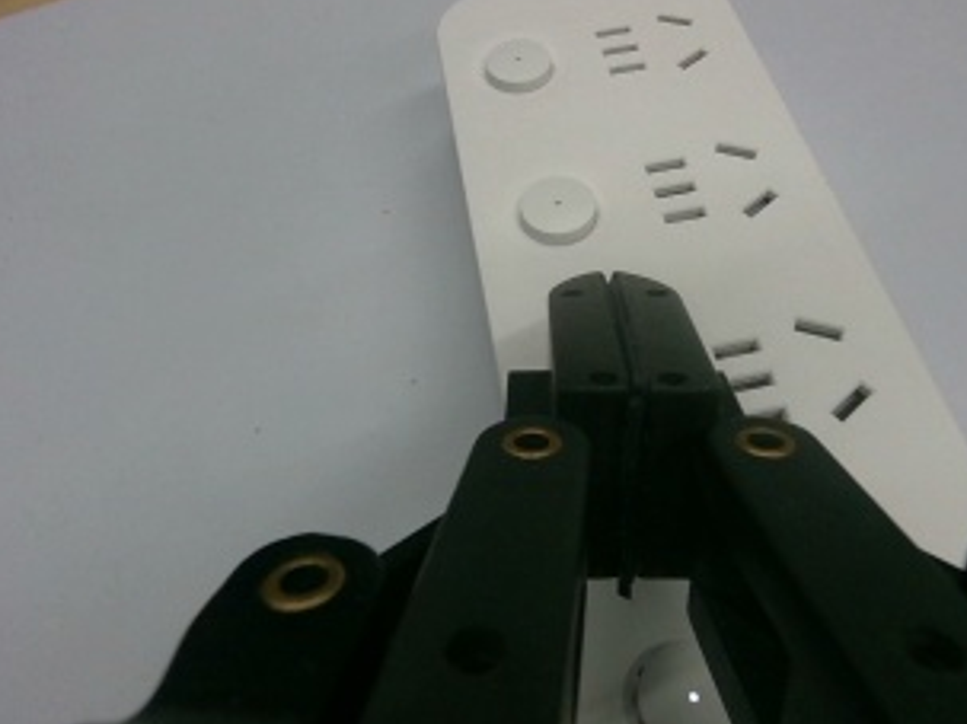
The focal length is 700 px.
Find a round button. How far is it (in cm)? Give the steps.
Pixel: (560, 205)
Edges: (518, 212), (598, 212)
Apparent size = 598 - 518 = 80 px
True size: about 1.5 cm
Distance from the camera = focal length * true size / apparent size = 700 * 1.5 / 80 = 13.1 cm
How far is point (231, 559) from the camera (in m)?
0.132
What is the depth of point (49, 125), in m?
0.191
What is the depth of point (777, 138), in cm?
13.5
